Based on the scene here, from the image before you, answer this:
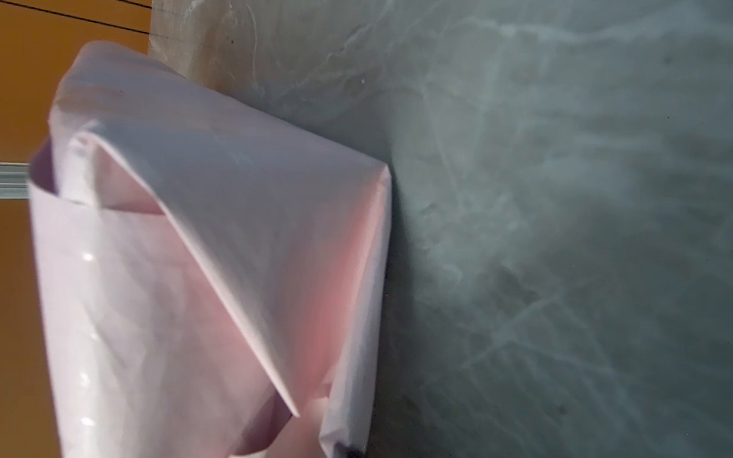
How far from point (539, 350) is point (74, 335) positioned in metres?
0.097

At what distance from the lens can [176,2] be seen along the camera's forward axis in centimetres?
33.3

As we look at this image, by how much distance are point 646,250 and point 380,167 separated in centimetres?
6.8

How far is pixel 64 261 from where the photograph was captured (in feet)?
0.238

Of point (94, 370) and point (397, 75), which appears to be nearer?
point (94, 370)

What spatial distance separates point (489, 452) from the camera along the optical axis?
3.53 inches

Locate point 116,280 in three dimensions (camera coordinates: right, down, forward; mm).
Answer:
(-49, 10, 71)

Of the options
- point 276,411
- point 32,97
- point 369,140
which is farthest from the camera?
point 32,97

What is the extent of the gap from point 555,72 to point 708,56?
0.88 inches

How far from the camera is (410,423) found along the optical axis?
0.366 feet

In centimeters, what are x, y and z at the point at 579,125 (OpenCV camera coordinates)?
(3.9, -1.8, 7.3)

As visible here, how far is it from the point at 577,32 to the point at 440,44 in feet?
0.110

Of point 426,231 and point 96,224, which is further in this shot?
point 426,231

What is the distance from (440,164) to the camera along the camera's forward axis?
9.9 cm

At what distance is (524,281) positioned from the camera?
82mm

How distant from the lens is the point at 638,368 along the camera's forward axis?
65 mm

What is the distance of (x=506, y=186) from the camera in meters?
0.085

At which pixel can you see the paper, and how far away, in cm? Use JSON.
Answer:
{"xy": [172, 283], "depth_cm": 7.5}
